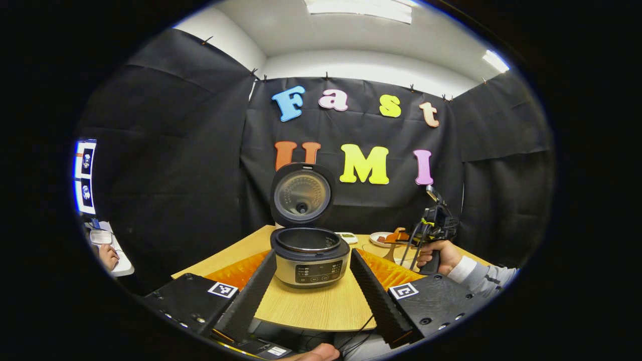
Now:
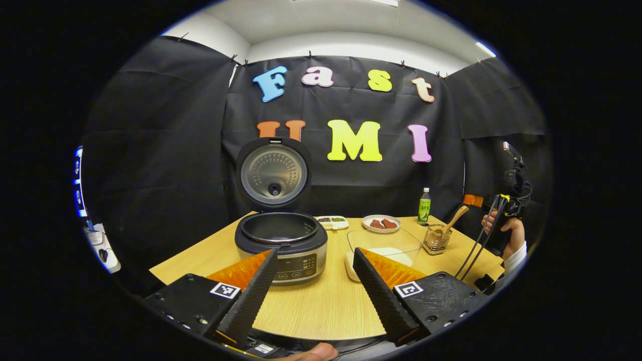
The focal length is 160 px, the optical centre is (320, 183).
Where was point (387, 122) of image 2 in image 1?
[395, 147]
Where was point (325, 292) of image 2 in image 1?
[345, 294]
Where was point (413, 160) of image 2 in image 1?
[416, 183]
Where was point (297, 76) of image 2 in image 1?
[314, 98]
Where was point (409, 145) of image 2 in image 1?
[413, 169]
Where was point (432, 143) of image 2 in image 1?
[435, 166]
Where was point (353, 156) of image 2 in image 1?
[363, 179]
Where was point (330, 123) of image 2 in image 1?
[343, 147]
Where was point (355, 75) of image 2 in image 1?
[368, 100]
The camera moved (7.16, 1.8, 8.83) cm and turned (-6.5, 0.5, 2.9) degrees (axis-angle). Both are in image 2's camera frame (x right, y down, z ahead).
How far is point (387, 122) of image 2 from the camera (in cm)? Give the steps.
Same point in image 1: (395, 147)
Lens distortion: too large to triangulate
Depth by eye ≈ 93.5 cm
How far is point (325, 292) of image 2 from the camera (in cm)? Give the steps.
Same point in image 1: (345, 294)
Lens distortion: too large to triangulate
Depth by eye ≈ 28.8 cm
